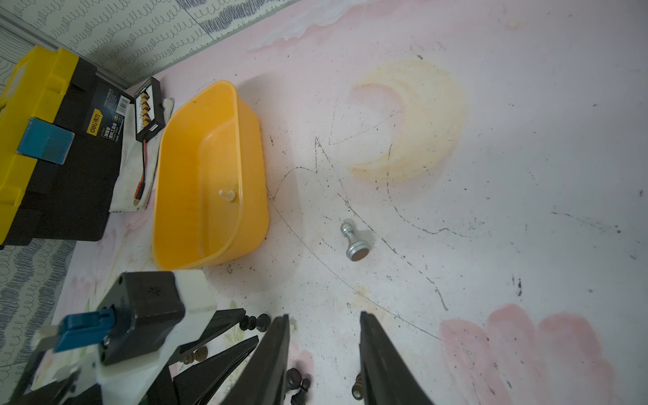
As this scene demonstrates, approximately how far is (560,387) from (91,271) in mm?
746

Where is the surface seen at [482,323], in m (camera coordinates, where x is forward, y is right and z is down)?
(0.188, 0.135, 0.098)

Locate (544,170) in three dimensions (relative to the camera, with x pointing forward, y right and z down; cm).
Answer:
(19.4, 19.3, -2.1)

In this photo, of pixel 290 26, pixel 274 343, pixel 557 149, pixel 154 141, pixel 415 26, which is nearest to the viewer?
pixel 274 343

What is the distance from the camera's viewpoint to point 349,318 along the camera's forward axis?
0.23 m

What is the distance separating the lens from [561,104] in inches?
7.91

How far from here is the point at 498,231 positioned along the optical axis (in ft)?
0.65

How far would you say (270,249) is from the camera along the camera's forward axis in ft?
0.98

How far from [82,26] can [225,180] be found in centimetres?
54.6

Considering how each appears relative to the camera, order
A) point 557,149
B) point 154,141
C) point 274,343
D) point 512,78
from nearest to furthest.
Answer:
point 274,343 → point 557,149 → point 512,78 → point 154,141

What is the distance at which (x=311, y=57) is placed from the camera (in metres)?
0.35

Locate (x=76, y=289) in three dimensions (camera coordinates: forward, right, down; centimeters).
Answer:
(50.1, -54.1, 19.1)

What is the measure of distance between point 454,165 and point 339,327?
194 mm

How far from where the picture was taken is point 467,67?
0.804ft

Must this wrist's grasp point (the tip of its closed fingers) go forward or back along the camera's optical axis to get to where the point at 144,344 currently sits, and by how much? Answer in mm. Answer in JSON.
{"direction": "forward", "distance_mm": 21}

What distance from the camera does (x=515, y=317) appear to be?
0.18 m

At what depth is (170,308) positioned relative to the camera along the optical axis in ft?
0.39

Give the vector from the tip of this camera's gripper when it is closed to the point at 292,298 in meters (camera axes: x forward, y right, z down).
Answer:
(0.174, -0.033, 0.061)

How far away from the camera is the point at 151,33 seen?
1.730 feet

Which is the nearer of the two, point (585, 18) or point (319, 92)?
point (585, 18)

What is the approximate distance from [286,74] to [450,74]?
241 millimetres

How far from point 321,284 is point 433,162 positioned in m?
0.17

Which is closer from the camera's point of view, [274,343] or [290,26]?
[274,343]

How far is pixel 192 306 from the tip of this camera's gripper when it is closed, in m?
0.08

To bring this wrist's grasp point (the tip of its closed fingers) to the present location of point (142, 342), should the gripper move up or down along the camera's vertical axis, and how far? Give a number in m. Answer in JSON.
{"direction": "down", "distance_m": 0.018}

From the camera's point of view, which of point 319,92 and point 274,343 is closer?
point 274,343

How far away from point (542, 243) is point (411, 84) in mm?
195
